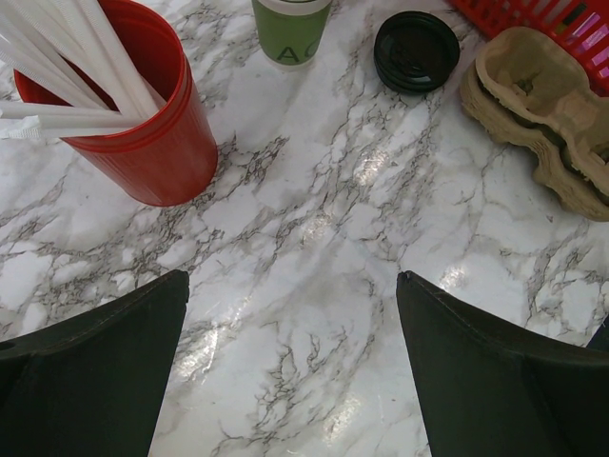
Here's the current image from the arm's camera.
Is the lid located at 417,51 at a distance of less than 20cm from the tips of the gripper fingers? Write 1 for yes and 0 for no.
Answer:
0
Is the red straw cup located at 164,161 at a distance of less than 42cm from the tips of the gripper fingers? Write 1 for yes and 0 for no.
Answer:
1
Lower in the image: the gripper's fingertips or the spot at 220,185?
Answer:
the gripper's fingertips
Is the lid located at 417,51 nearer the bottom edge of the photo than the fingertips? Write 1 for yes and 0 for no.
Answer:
0
